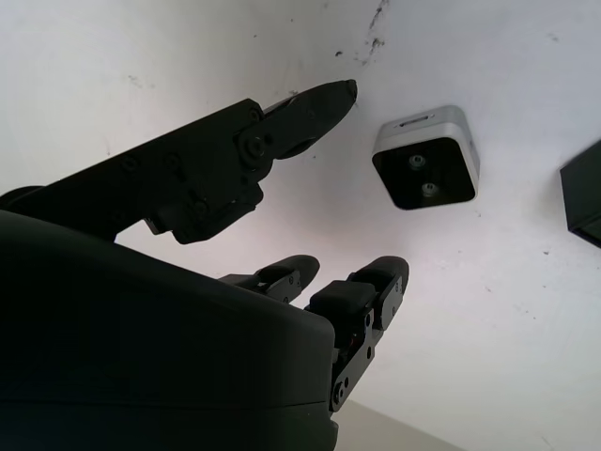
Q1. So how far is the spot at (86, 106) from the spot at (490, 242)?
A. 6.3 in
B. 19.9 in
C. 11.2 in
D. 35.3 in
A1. C

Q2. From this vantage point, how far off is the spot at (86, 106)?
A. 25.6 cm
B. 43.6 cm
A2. A

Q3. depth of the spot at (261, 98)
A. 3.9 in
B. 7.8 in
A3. B

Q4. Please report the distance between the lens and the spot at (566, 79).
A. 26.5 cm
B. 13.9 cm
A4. B

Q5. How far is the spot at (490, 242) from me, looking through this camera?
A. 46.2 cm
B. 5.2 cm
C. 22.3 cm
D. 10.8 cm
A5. C

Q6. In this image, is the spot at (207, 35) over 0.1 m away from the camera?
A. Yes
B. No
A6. A

